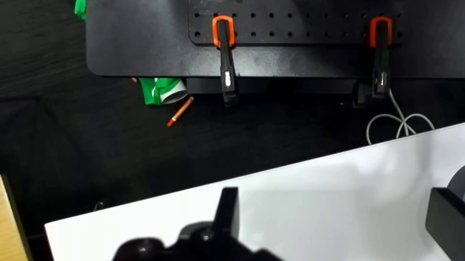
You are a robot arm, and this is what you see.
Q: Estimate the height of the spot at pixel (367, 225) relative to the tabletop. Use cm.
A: 0.0 cm
